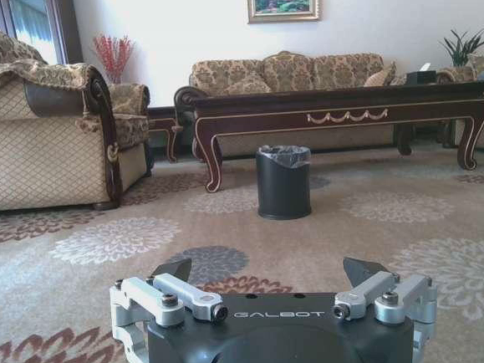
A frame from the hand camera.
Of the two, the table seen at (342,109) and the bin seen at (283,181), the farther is the table.
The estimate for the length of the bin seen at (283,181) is 1.0 ft.
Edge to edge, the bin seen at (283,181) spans 0.7 ft.
